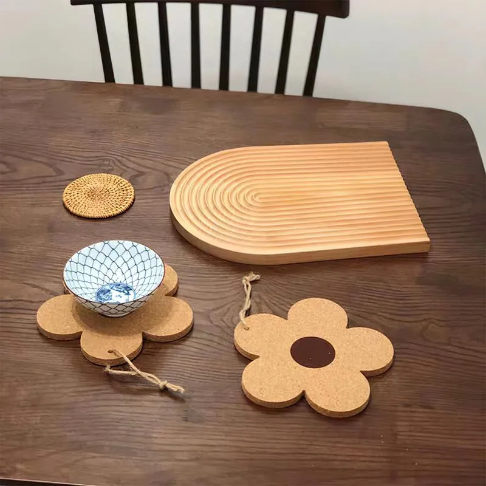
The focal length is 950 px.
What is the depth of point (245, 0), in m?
1.493
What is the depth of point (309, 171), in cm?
127.9
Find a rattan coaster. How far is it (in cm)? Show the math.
Pixel: (98, 195)
Endpoints: (62, 198), (134, 193)
Span in pixels = sqrt((134 - 62)^2 + (198 - 193)^2) = 72 px
Real span: about 9.3 cm
Distance = focal length * real span / span in pixels = 950 * 9.3 / 72 = 122.7 cm
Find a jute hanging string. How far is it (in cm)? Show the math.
Pixel: (141, 375)
Endpoints: (108, 352), (183, 393)
Span in pixels = sqrt((183 - 108)^2 + (393 - 352)^2) = 85 px
Real span: about 9.2 cm
Distance = focal length * real span / span in pixels = 950 * 9.2 / 85 = 102.8 cm
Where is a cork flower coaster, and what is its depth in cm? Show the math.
Pixel: (311, 358)
Endpoints: (238, 350), (389, 366)
Span in pixels = sqrt((389 - 238)^2 + (366 - 350)^2) = 152 px
Real span: about 16.5 cm
Distance = focal length * real span / span in pixels = 950 * 16.5 / 152 = 103.1 cm
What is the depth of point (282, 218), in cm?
119.6
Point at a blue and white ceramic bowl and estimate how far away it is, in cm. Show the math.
Pixel: (113, 276)
Endpoints: (65, 280), (164, 271)
Span in pixels = sqrt((164 - 65)^2 + (280 - 271)^2) = 99 px
Real span: about 11.6 cm
Distance = focal length * real span / span in pixels = 950 * 11.6 / 99 = 111.3 cm
